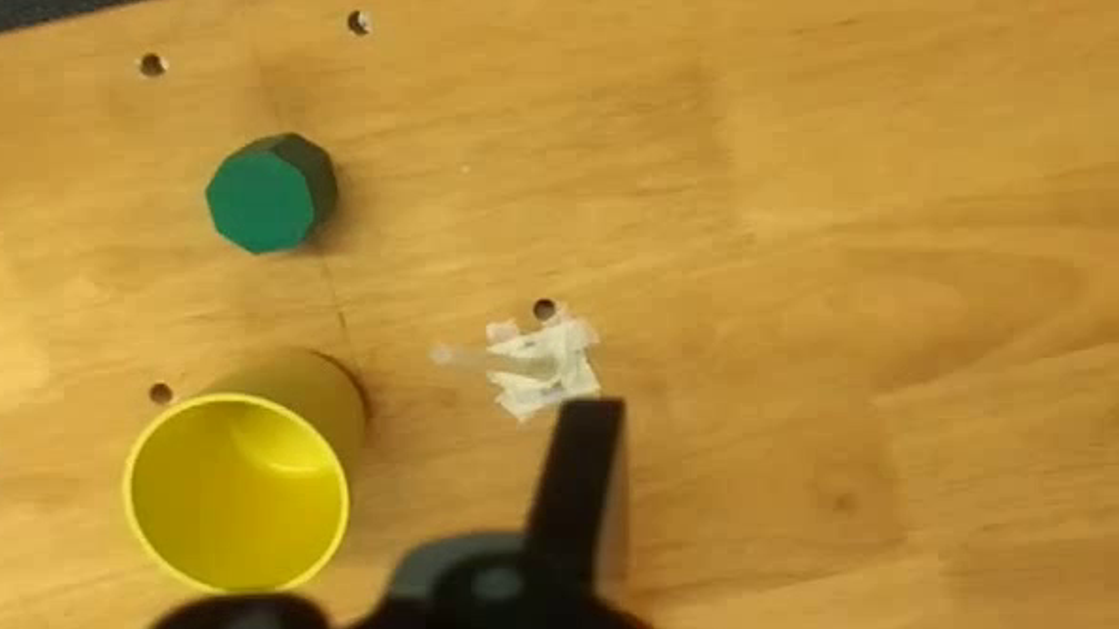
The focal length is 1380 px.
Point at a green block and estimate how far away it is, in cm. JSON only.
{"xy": [270, 191], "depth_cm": 50.0}
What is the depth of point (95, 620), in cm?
58.8
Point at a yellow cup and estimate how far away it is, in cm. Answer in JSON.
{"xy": [238, 486], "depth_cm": 54.5}
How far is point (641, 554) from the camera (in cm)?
58.9
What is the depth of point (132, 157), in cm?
53.4
